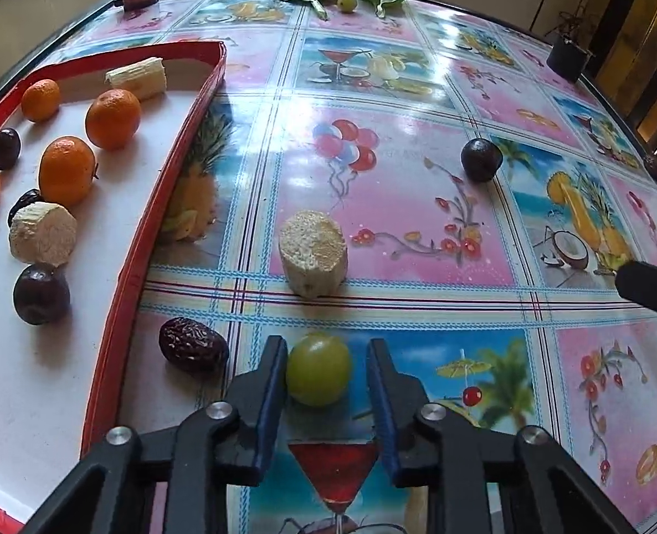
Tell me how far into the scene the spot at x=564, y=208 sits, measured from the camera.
Approx. 0.195 metres.
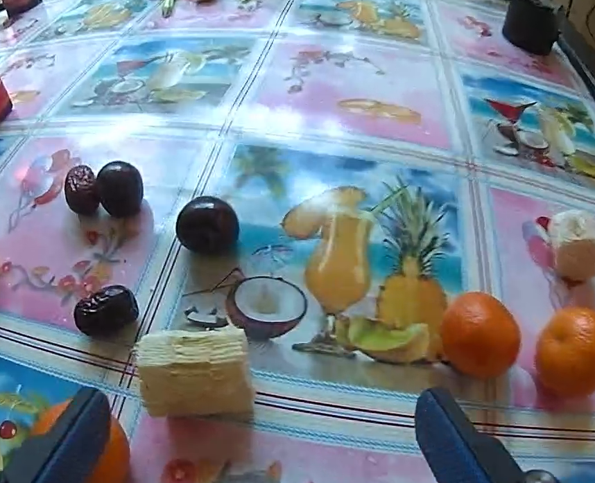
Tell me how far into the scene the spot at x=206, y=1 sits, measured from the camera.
Approx. 0.391 metres.
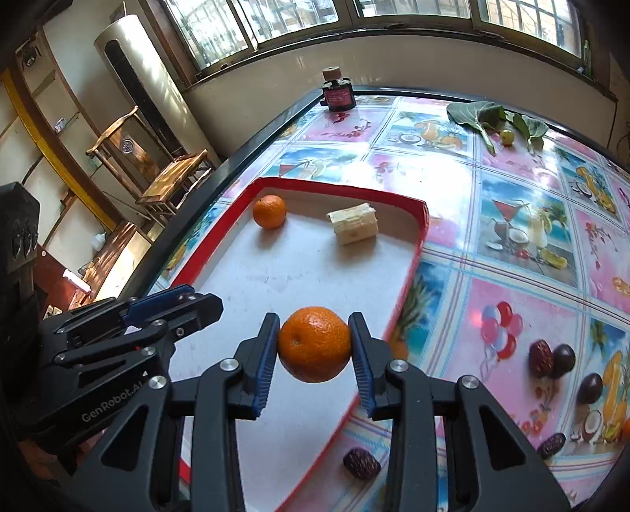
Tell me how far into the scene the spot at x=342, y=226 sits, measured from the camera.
Approx. 0.197 metres.
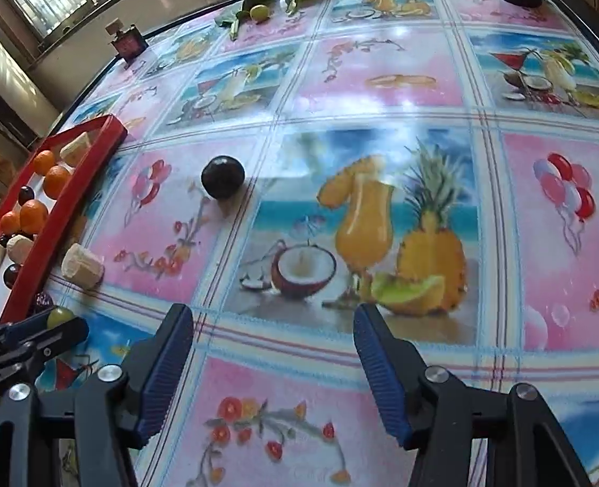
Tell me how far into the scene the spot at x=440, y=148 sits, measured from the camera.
Approx. 0.171 metres.
